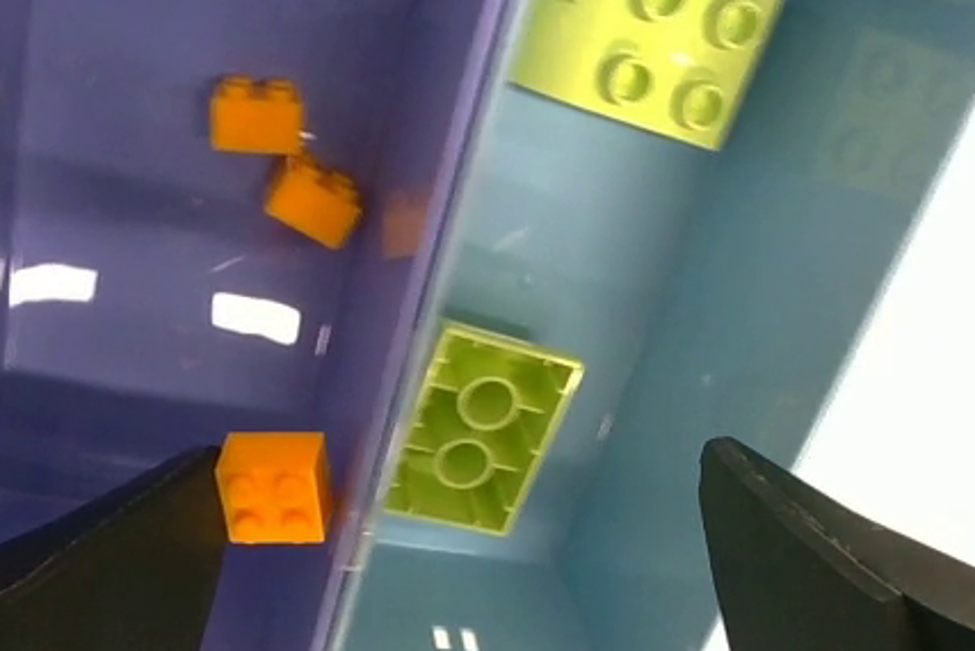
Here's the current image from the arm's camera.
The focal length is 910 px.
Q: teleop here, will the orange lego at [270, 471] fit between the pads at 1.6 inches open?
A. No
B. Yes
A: B
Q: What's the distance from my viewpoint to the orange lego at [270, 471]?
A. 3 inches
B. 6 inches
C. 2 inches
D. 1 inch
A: B
